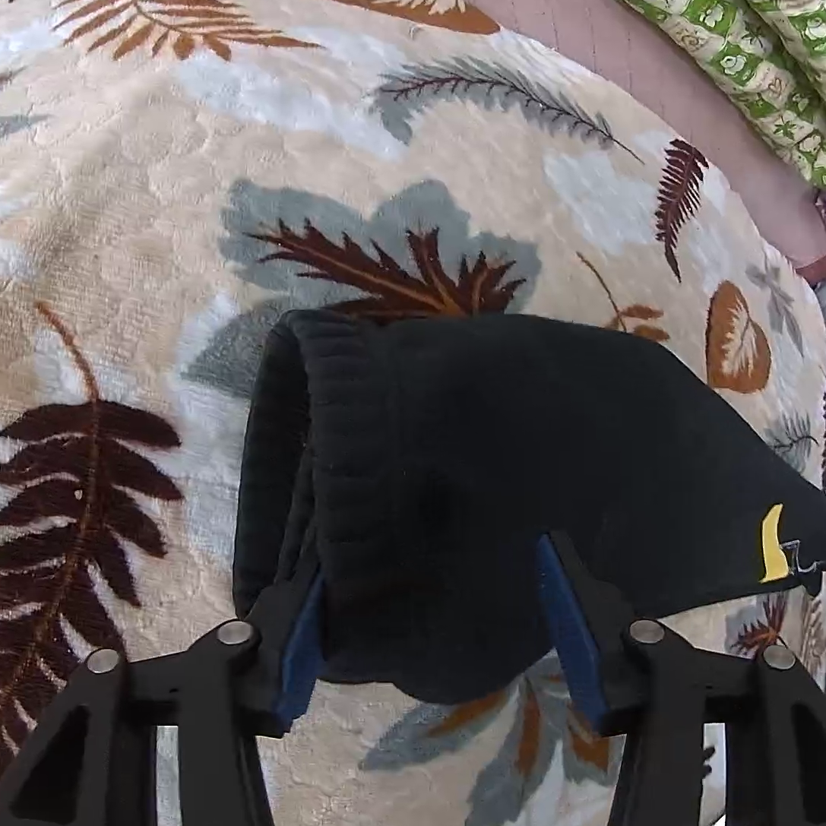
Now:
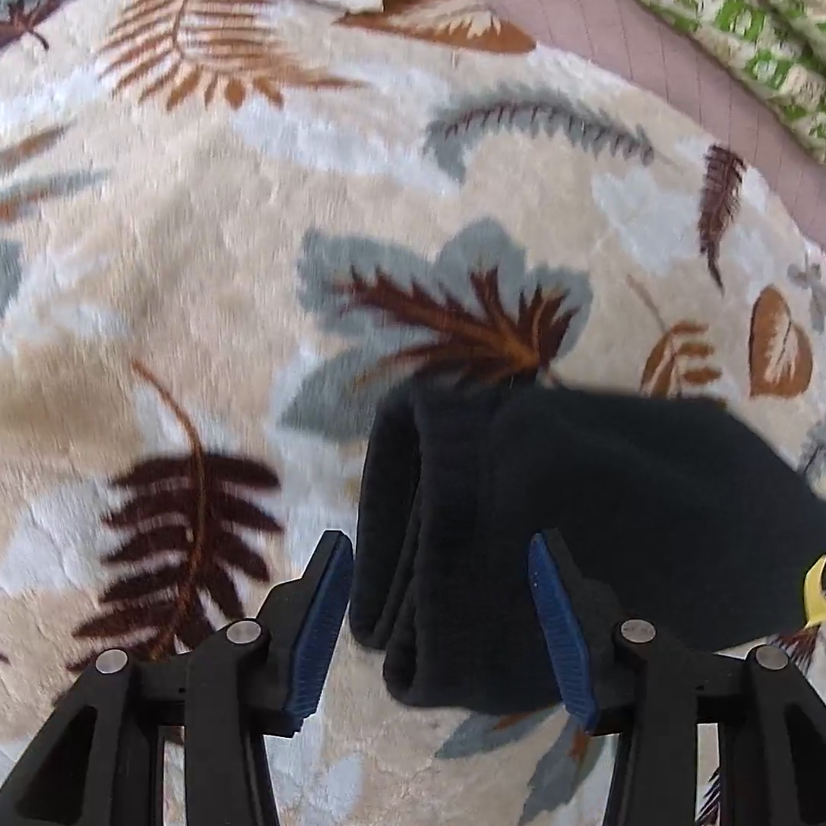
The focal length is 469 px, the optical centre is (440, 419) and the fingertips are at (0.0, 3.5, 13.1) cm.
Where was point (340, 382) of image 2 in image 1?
[256, 335]
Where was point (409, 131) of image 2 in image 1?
[357, 91]
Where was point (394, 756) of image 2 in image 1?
[310, 766]
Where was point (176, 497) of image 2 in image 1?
[68, 451]
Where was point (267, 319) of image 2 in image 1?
[184, 266]
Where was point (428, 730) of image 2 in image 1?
[350, 737]
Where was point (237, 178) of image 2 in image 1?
[171, 125]
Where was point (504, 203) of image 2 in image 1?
[450, 169]
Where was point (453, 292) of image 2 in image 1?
[388, 251]
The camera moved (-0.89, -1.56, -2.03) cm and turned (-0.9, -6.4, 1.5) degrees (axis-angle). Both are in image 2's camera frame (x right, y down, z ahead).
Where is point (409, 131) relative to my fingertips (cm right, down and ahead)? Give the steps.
In image 1: (357, 91)
Lens distortion: too large to triangulate
Depth by eye ≈ 21.6 cm
Right of the camera ≈ -1.6 cm
Down from the camera ≈ -15.4 cm
Offset = (right, down, depth) − fingertips = (-1.6, -15.4, 21.6) − (0.0, 3.5, 13.1) = (-1.6, -18.9, 8.5) cm
Between the fingers? no
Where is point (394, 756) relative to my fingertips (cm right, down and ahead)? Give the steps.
In image 1: (310, 766)
Lens distortion: too large to triangulate
Depth by eye ≈ 15.2 cm
Right of the camera ≈ -1.8 cm
Down from the camera ≈ 13.5 cm
Offset = (right, down, depth) − fingertips = (-1.8, 13.5, 15.2) − (0.0, 3.5, 13.1) = (-1.8, 10.0, 2.1) cm
Between the fingers? no
